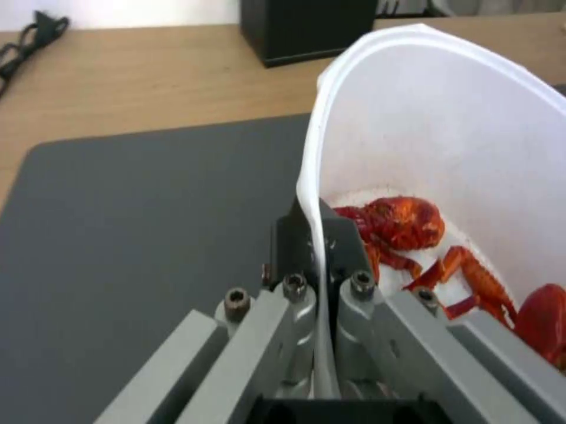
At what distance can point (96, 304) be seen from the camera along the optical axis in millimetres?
213

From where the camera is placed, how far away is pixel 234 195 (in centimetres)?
28.6

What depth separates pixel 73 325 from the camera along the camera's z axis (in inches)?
8.00

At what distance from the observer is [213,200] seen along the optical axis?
27.9 centimetres

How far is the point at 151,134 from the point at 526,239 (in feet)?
1.160

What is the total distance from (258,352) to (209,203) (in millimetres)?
218

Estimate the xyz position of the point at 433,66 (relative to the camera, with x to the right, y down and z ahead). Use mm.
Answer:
(103, -75, 194)

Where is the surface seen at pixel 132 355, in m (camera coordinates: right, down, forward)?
(-0.102, 0.074, 0.196)

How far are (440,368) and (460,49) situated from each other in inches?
7.31

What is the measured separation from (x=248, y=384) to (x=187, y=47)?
0.480m

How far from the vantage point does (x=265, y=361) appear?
0.238ft

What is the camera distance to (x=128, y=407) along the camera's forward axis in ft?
0.199

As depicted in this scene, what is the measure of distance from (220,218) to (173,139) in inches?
4.29

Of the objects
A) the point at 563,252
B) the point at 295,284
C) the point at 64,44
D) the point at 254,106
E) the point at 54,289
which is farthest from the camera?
the point at 64,44

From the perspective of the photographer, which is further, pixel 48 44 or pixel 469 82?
pixel 48 44

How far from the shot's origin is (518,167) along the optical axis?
0.645 feet

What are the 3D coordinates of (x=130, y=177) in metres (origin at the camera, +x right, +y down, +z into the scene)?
(-0.153, -0.027, 0.287)

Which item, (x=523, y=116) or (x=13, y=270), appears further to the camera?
(x=13, y=270)

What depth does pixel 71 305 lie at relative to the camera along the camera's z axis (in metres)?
0.211

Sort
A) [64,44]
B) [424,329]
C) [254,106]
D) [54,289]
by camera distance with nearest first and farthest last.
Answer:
[424,329]
[54,289]
[254,106]
[64,44]

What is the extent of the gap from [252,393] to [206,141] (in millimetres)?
288

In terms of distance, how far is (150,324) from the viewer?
20.8 centimetres

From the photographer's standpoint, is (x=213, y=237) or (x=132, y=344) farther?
(x=213, y=237)
